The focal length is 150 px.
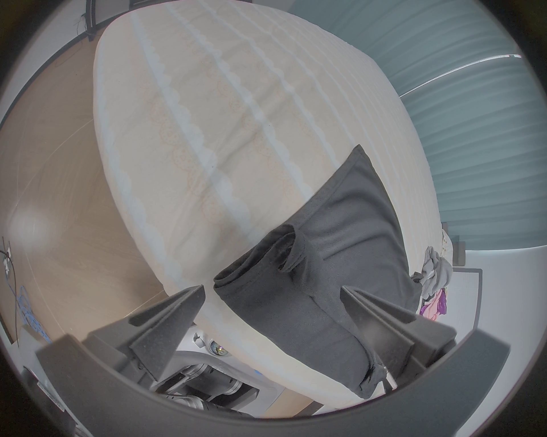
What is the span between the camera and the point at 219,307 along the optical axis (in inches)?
4.65

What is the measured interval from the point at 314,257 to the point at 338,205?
0.256ft

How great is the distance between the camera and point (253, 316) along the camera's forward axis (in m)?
0.126

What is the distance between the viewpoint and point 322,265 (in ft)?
0.537

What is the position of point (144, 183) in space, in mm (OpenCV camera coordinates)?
(-109, -29, 99)

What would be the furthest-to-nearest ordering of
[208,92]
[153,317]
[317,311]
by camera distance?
1. [317,311]
2. [208,92]
3. [153,317]

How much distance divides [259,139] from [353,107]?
0.862 feet

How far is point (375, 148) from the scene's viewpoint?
0.261m

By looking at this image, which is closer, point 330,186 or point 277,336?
point 277,336

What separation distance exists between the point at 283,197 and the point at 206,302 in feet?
0.410

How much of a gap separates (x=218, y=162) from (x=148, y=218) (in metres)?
0.078

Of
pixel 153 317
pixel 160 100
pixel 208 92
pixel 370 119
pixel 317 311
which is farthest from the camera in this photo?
pixel 370 119

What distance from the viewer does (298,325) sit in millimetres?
145

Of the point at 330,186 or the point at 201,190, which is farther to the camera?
the point at 330,186

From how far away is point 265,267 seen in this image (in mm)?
133

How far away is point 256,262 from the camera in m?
0.131

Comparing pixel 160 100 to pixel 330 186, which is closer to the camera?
pixel 160 100

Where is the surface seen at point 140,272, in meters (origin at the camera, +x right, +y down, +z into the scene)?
(-0.456, 0.187, 0.385)

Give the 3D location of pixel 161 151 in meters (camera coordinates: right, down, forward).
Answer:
(-0.098, -0.059, 0.105)

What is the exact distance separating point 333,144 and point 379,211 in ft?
0.469

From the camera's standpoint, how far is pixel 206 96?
122 mm

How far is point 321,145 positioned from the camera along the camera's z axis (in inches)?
7.32

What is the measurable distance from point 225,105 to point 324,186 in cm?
14.9
